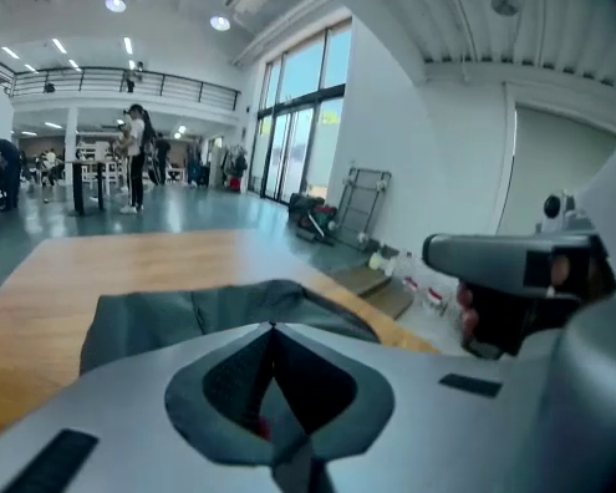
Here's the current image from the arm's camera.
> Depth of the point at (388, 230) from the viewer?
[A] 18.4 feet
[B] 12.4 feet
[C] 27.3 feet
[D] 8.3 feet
D
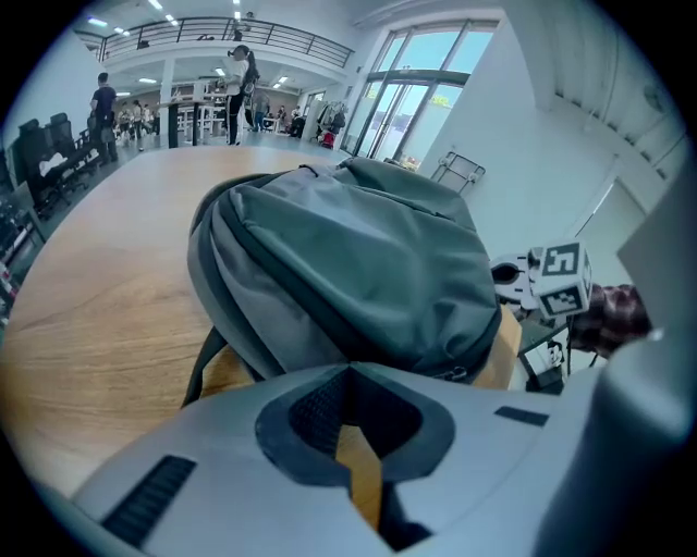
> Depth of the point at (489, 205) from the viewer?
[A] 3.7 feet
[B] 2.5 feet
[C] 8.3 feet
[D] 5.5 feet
D
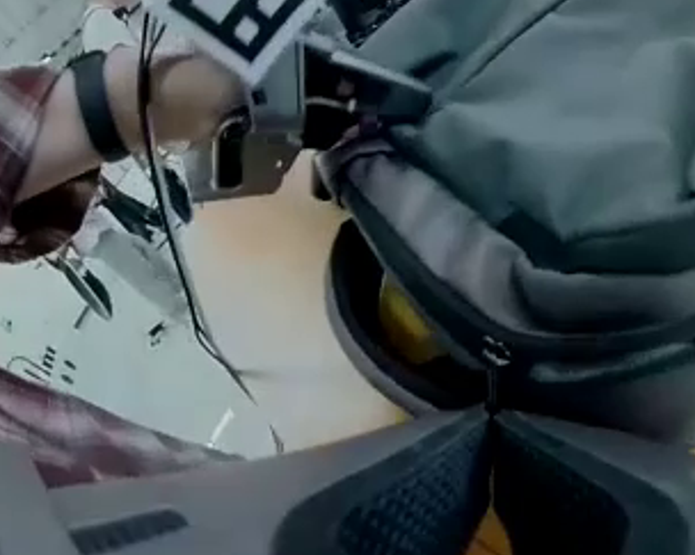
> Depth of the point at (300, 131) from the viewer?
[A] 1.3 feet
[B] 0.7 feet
B
